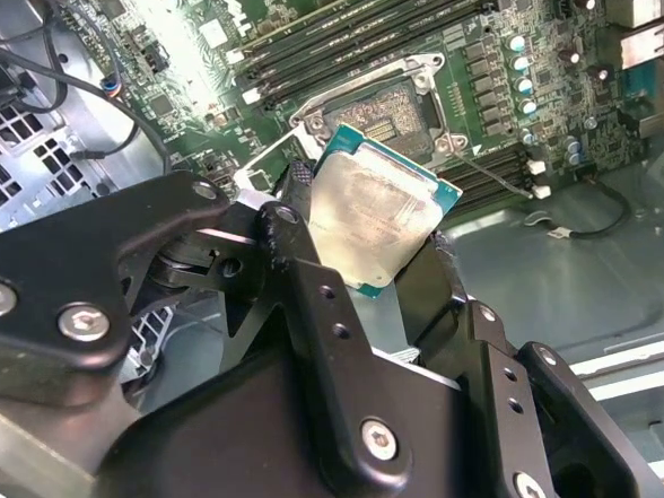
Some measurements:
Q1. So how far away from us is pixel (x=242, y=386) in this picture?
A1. approximately 7 centimeters

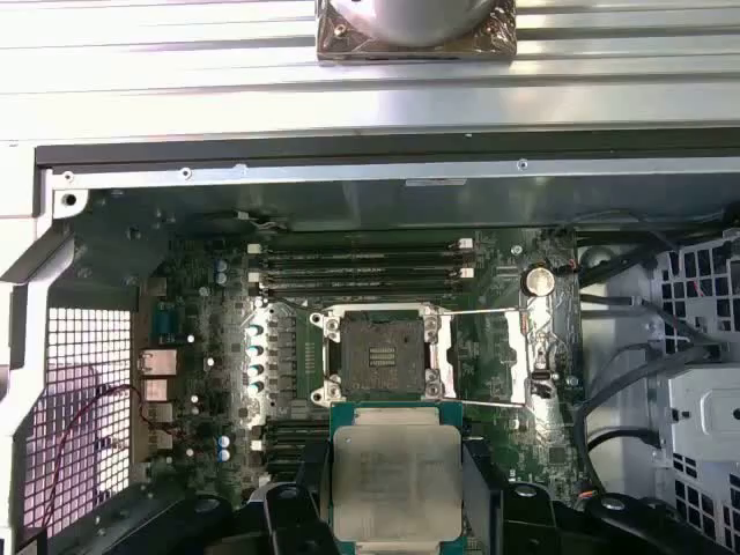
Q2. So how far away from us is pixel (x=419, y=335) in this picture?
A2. approximately 32 centimeters

